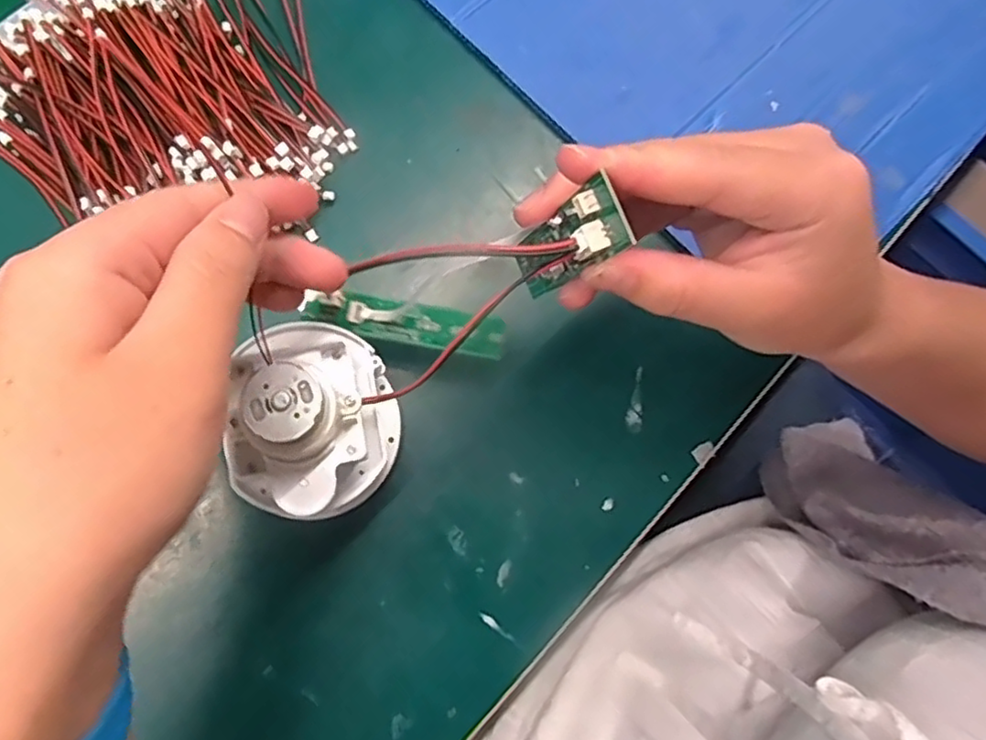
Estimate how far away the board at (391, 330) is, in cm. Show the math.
Opposite edges: (302, 309), (503, 340)
True size: about 8.2 cm
Size in the image = sqrt((503 - 302)^2 + (340 - 309)^2) = 203 px
Focal length: about 650 px
Distance from the camera = focal length * true size / size in the image = 650 * 8.2 / 203 = 26.3 cm
